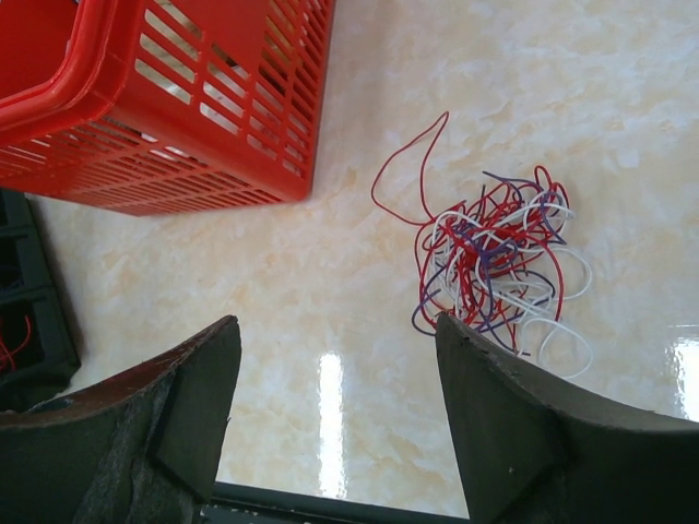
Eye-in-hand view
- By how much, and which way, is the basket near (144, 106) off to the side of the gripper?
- 10.6 centimeters left to line up with the basket near (144, 106).
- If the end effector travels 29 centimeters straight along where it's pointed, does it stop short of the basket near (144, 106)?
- No.
